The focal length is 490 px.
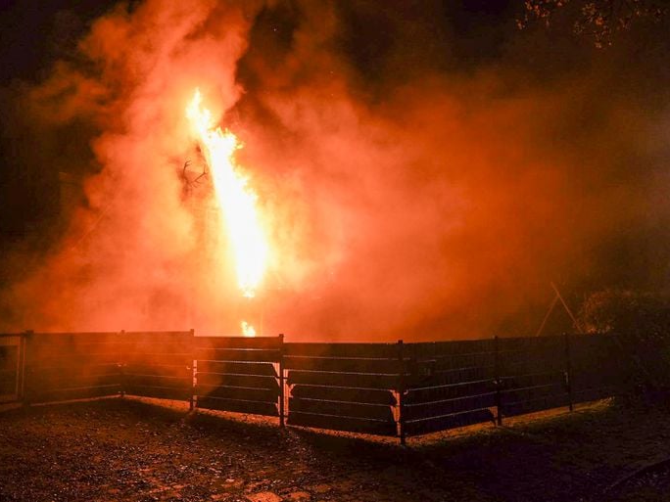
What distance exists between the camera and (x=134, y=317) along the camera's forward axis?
1417 centimetres

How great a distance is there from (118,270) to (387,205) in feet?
29.7

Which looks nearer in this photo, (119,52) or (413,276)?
(119,52)

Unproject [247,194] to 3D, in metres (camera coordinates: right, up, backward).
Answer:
(-3.00, 1.94, -16.55)

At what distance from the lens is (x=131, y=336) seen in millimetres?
10172

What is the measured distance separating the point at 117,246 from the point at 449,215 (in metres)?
11.0

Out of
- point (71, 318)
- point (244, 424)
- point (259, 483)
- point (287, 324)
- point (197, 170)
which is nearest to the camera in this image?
point (259, 483)

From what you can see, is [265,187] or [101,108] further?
[265,187]

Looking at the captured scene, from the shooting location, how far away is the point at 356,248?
705 inches

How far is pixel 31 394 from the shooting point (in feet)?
29.4

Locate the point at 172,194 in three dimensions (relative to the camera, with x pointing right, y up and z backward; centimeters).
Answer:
(-503, 176, -1497)

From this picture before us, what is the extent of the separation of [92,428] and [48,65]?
37.2 ft

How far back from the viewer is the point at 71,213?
1338 cm

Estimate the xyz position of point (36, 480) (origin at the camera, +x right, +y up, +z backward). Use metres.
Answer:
(-3.28, -2.53, -5.27)

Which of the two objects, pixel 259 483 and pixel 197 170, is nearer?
pixel 259 483

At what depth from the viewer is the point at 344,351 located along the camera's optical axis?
699 centimetres

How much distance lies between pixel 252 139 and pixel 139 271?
18.4ft

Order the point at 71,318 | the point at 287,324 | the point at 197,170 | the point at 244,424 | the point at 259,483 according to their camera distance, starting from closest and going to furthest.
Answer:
the point at 259,483, the point at 244,424, the point at 71,318, the point at 197,170, the point at 287,324

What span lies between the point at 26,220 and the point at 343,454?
36.8 ft

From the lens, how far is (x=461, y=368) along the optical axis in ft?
23.5

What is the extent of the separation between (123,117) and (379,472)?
12.4m

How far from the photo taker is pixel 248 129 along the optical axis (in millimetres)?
15976

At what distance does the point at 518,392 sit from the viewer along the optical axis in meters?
7.76
